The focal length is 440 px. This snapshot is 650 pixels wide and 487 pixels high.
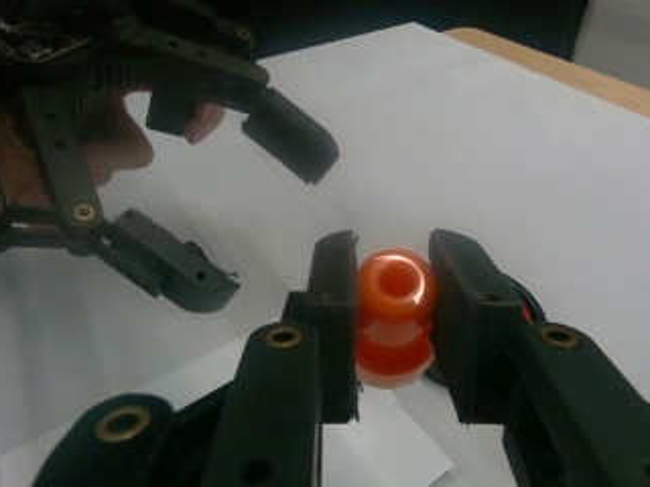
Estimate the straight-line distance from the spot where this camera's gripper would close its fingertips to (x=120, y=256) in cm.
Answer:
7.9

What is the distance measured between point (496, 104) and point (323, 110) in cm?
15.5

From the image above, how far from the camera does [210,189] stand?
32.2 cm

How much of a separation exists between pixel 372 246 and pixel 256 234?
0.074 metres

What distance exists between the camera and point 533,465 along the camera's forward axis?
2.45 inches

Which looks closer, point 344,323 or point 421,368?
point 344,323

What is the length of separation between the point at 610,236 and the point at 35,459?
1.024 feet

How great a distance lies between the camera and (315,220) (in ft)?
0.945

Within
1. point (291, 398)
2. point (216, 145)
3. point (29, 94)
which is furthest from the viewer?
point (216, 145)

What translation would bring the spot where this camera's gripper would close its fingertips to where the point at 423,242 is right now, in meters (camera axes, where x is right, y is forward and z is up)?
(0.044, 0.154, 0.007)

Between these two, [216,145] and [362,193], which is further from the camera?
[216,145]

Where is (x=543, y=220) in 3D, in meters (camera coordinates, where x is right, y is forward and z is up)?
(0.138, 0.269, 0.015)

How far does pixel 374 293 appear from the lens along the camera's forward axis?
0.090 meters

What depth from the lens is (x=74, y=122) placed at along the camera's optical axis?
14.4 centimetres

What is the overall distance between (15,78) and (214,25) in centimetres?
7.6

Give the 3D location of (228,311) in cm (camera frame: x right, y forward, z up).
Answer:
(-5.1, 23.8, -3.6)

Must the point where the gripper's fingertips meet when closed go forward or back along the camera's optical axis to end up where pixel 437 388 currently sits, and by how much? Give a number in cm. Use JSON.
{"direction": "forward", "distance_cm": 8.3}

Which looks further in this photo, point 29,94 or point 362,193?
point 362,193

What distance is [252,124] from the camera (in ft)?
0.607

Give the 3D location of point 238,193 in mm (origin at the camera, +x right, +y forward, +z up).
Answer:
(-60, 316, 35)

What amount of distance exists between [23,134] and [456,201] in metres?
0.234

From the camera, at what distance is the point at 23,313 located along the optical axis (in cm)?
24.9

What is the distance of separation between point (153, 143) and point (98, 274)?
0.149 meters

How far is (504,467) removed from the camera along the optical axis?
16.7 cm

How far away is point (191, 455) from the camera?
6.3cm

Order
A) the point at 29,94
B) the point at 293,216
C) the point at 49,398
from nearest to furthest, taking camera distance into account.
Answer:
the point at 29,94, the point at 49,398, the point at 293,216

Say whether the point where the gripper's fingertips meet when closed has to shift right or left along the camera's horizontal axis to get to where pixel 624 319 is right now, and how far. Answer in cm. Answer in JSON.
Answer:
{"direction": "right", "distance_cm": 13.3}
